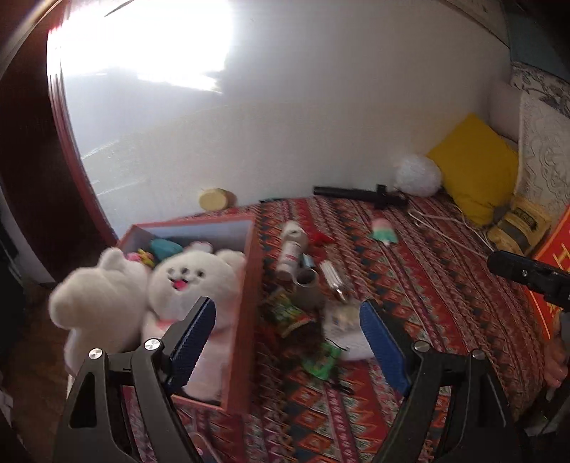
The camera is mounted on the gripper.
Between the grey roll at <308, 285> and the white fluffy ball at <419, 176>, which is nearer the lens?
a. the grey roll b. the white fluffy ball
a
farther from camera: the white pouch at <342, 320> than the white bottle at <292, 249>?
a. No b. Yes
a
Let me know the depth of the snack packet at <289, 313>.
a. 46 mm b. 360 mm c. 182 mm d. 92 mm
b
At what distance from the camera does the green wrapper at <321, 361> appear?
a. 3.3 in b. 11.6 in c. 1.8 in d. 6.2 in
b
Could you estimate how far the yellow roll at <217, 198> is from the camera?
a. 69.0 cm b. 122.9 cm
a
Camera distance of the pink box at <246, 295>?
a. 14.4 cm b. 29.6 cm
b
